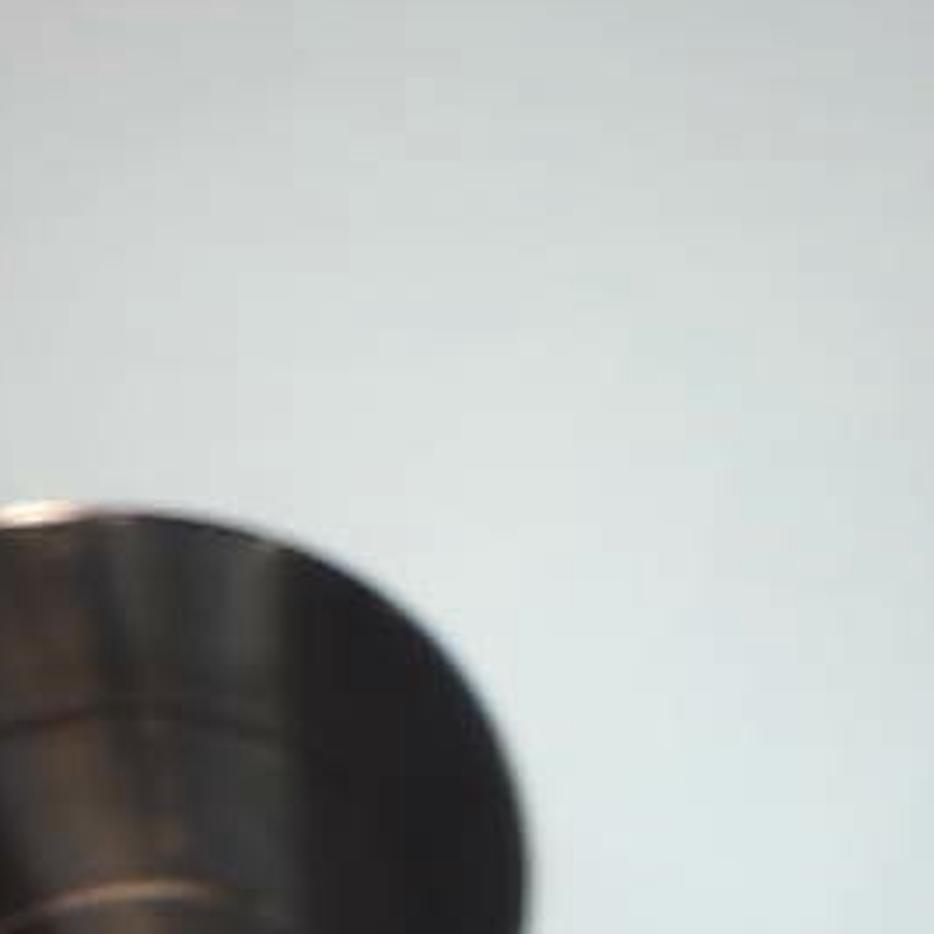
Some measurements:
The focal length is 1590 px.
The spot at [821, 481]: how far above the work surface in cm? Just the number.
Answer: 0.0
